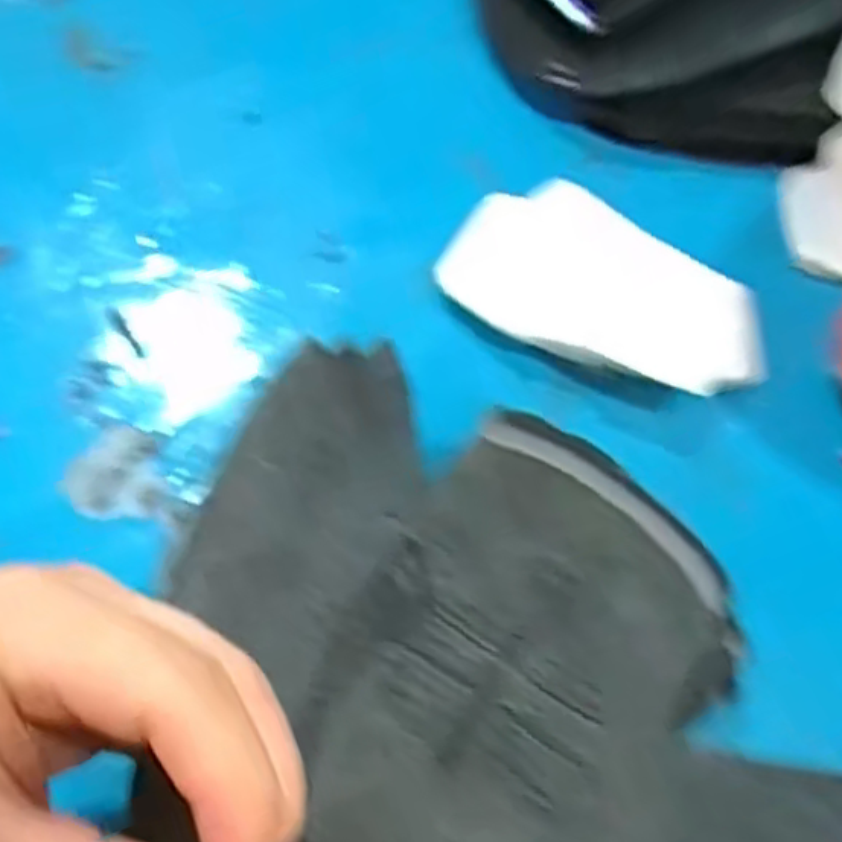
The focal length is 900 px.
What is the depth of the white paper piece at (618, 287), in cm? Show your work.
Opposite edges: (470, 214), (754, 385)
Physical size ~ 11.9 cm
Size in the image = sqrt((754 - 470)**2 + (385 - 214)**2) = 332 px
Depth = focal length * physical size / size in the image = 900 * 11.9 / 332 = 32.3 cm
